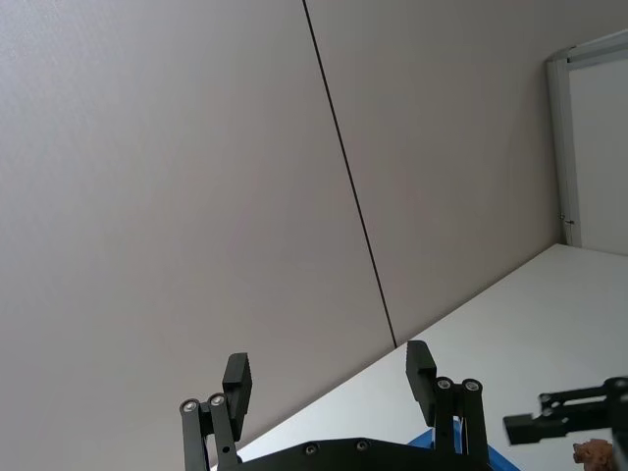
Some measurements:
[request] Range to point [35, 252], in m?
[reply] 0.385 m
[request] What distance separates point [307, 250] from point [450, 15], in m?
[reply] 0.407 m
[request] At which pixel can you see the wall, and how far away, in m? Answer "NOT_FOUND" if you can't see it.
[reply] [197, 196], 0.452 m
